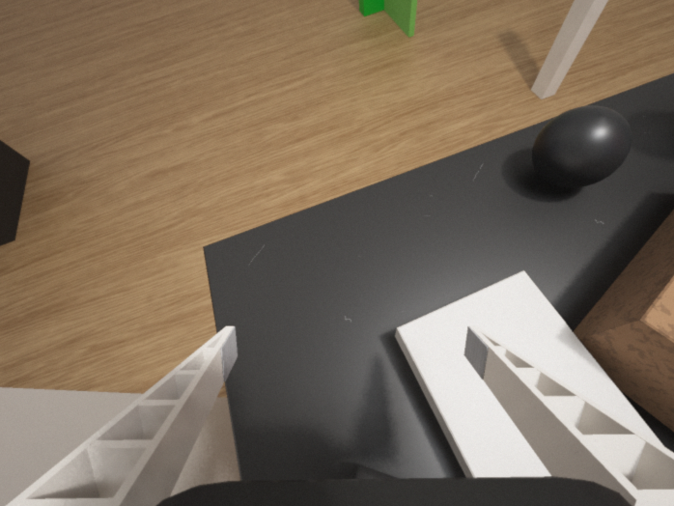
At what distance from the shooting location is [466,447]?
15.4cm

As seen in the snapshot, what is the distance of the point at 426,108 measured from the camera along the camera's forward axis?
1498 mm

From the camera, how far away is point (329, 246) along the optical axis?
24.5 cm

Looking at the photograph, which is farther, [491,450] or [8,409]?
[8,409]

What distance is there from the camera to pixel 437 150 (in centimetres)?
137.2

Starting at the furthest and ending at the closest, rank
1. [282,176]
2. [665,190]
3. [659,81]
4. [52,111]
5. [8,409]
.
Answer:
[52,111], [282,176], [8,409], [659,81], [665,190]

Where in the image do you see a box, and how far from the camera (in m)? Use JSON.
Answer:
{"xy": [467, 395], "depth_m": 0.165}

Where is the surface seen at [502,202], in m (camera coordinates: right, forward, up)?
(0.133, 0.244, 0.041)

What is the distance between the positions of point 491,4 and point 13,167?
2.832 m

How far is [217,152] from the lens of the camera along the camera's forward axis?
154.1cm

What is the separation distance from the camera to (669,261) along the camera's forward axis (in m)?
0.159

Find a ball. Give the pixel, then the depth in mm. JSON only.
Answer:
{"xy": [581, 147], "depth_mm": 202}

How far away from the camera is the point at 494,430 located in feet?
0.513

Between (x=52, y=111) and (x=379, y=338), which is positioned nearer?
(x=379, y=338)

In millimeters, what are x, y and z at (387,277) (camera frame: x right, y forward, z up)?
(38, 227, -18)

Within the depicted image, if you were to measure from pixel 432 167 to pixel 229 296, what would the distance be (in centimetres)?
20.4

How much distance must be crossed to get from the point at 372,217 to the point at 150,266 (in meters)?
1.322

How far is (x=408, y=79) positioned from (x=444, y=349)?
5.783ft

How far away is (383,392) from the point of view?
193 millimetres
